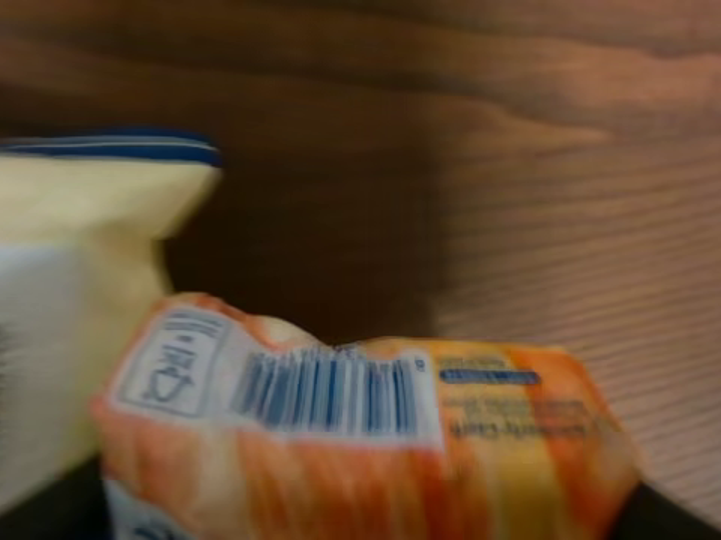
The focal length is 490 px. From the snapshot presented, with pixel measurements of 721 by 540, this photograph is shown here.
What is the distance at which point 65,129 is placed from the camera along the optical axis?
9.4 centimetres

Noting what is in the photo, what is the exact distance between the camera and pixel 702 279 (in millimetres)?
154

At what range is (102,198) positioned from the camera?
0.077 m

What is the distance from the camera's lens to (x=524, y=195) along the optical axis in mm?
129

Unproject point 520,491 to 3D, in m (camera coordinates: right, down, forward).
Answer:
(0.020, 0.028, 0.062)

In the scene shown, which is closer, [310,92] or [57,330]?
[57,330]

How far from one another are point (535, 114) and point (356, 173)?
5.0 cm

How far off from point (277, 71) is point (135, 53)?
0.093ft

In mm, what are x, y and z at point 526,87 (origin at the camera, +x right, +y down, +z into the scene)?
(42, -46, 124)

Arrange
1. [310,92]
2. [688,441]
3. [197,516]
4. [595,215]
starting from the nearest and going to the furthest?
[197,516], [310,92], [595,215], [688,441]

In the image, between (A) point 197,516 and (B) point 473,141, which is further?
(B) point 473,141

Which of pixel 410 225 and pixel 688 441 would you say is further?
pixel 688 441

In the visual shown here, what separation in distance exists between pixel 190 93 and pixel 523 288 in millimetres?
96

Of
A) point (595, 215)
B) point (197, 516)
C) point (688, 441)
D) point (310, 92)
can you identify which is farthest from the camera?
point (688, 441)

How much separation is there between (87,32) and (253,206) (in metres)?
0.046

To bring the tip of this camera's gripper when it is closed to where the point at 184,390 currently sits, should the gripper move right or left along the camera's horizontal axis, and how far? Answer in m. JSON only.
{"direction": "left", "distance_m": 0.021}

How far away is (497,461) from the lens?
0.063 metres

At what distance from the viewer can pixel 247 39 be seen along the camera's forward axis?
0.333ft

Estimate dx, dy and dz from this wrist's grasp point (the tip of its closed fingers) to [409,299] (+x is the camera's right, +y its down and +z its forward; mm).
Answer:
(16, -26, 28)

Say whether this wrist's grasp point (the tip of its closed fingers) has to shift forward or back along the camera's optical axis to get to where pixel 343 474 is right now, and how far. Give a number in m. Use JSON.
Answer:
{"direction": "back", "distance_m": 0.034}

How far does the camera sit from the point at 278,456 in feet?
0.202

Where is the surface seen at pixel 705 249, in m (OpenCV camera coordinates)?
(0.106, -0.006, 0.152)

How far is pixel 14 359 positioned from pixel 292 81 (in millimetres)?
74

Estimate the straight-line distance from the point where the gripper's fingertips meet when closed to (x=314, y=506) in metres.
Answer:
0.035

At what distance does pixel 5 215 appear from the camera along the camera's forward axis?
2.78 inches

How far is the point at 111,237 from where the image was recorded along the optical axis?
0.257 ft

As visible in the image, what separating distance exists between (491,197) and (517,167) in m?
0.010
